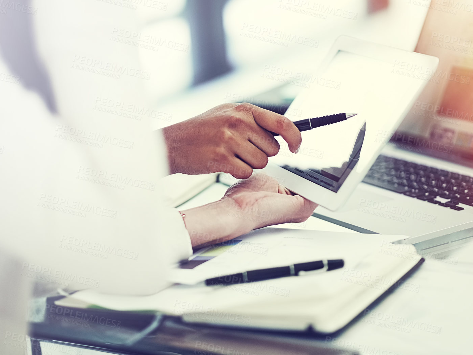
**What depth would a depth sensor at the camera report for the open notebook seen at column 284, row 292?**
50.3 cm

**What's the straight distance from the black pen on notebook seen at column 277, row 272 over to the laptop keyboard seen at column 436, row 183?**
23.0 cm

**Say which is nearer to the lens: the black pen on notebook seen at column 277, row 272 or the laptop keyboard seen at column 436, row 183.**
The black pen on notebook

